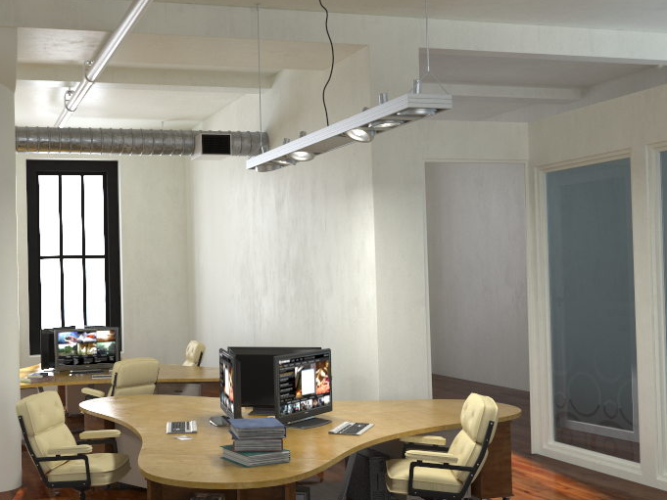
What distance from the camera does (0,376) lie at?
24.3 ft

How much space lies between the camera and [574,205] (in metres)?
8.99

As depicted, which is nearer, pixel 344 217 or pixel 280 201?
pixel 344 217

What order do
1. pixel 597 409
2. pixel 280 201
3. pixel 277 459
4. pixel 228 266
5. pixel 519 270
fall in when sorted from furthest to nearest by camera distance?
pixel 519 270 → pixel 228 266 → pixel 280 201 → pixel 597 409 → pixel 277 459

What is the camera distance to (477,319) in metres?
15.5

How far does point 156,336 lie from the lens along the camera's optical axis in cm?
1468

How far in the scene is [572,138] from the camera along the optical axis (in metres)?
8.89

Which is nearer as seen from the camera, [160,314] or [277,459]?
[277,459]

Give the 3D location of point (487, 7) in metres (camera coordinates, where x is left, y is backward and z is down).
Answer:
(-1.45, -8.82, -2.34)

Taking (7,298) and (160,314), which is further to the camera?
(160,314)

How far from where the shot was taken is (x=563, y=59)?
990cm

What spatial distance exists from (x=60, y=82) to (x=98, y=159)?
4335 mm

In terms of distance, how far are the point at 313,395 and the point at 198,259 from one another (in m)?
7.82

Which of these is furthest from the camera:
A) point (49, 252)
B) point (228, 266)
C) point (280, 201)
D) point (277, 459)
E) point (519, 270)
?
point (49, 252)

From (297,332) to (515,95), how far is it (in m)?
4.81

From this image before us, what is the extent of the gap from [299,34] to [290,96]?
2.18m

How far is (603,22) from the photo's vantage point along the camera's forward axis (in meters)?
9.65

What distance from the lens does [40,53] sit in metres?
8.22

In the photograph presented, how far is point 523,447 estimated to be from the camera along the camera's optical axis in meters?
9.72

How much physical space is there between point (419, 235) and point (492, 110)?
6.10 meters

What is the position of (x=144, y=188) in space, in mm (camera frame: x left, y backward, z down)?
(3240, -14695, -1069)

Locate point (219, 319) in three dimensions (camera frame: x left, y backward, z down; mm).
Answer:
(1743, -13288, 1073)

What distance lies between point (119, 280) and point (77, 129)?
4819 mm
